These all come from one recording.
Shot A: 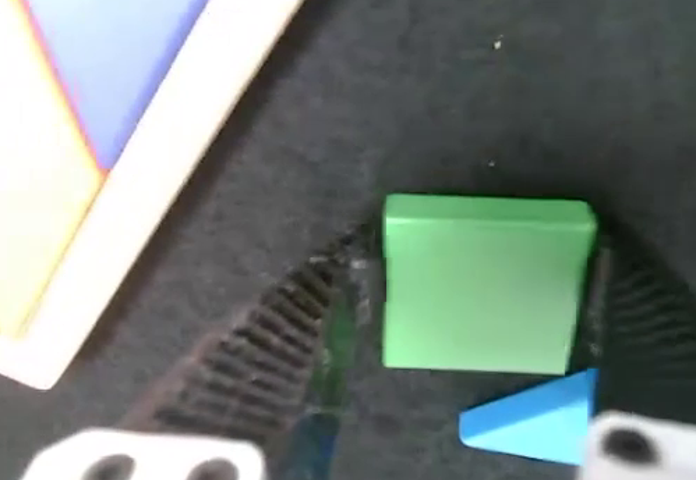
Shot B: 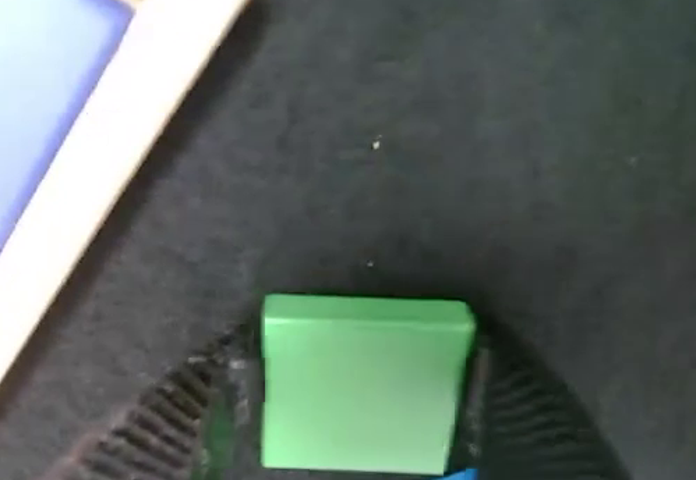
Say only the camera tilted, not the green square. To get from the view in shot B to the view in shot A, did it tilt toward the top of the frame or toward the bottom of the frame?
toward the bottom of the frame
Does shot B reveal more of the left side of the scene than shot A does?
no
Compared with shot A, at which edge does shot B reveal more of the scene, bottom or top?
top
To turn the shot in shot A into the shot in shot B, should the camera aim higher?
yes
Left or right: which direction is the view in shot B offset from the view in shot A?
right
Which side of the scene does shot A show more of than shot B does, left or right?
left
